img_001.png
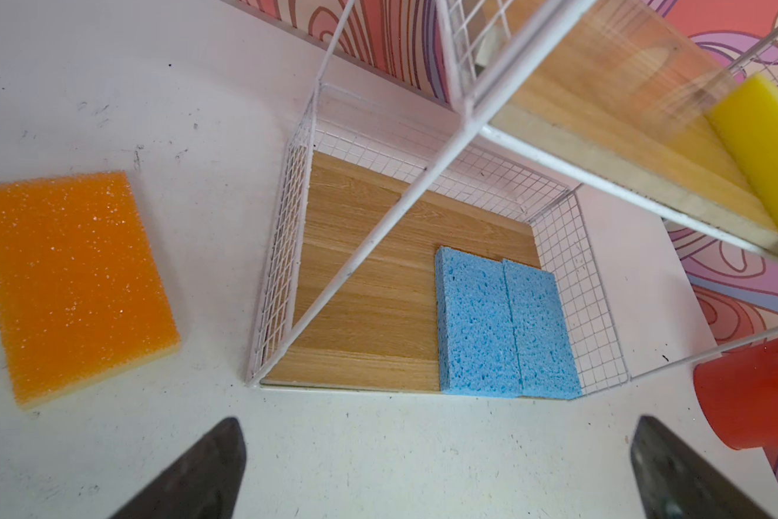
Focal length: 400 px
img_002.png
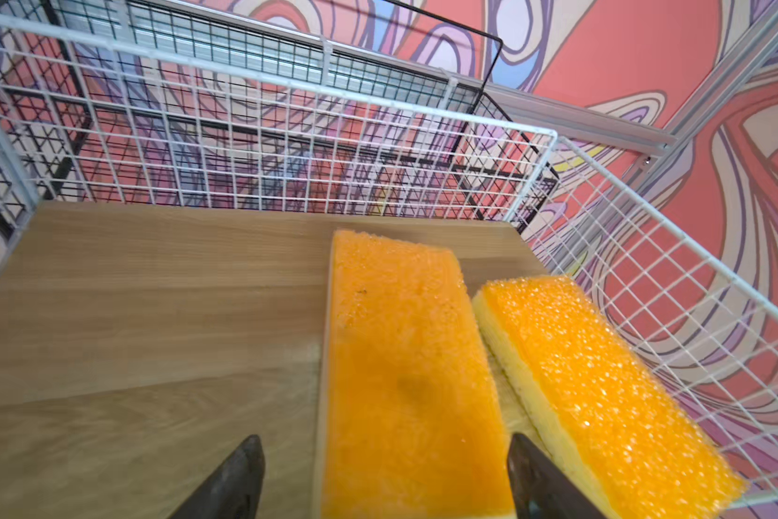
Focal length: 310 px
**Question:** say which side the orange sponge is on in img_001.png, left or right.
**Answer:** Left

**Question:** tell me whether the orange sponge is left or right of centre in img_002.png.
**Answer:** Right

